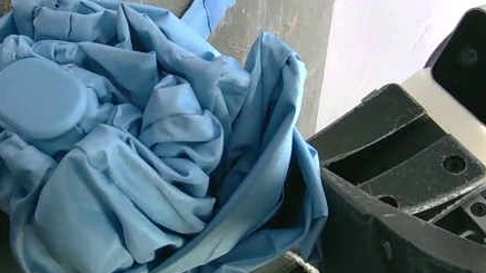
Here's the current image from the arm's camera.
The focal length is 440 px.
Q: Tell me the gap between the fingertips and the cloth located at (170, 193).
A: about 61 millimeters
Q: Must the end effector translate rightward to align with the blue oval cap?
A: nope
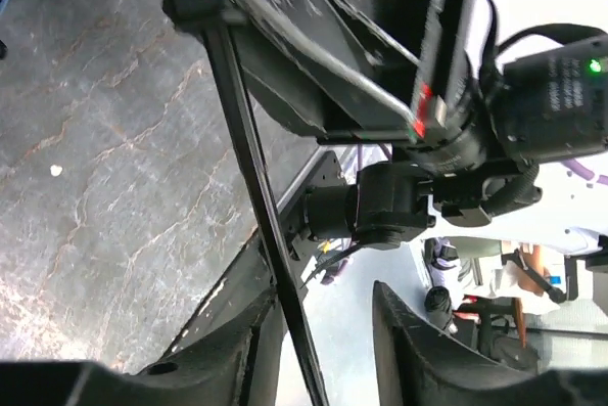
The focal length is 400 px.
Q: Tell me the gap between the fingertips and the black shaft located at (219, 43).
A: about 89 millimeters
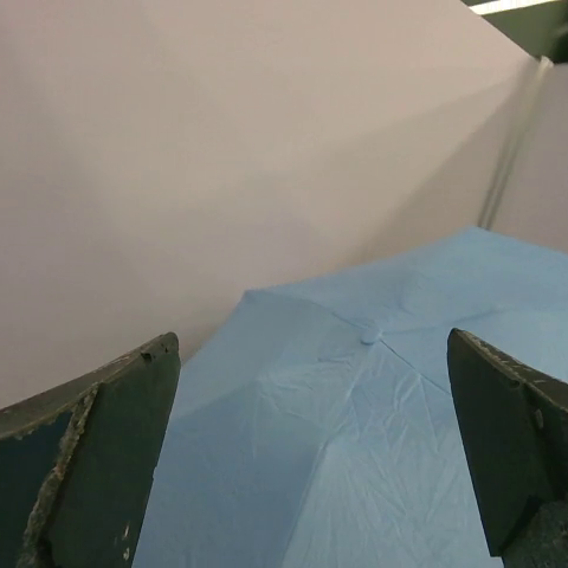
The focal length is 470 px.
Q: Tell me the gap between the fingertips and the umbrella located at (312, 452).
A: about 201 millimeters
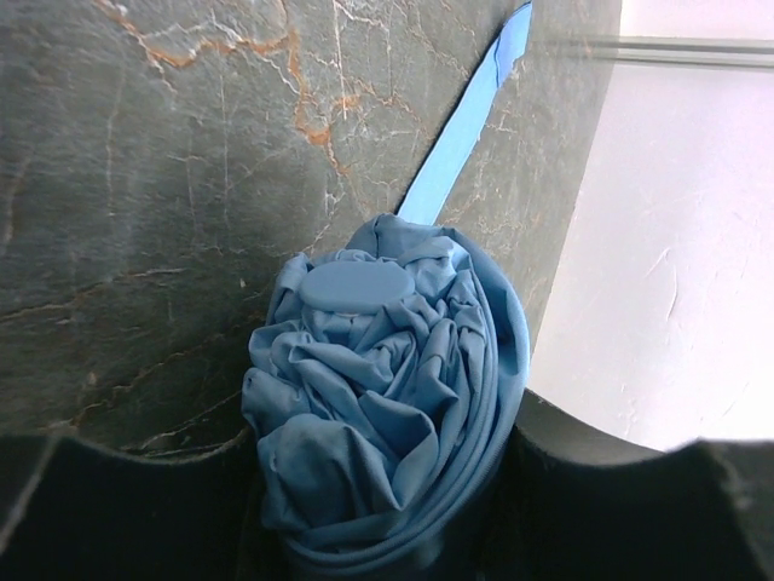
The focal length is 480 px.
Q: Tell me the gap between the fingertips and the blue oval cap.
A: about 59 millimeters
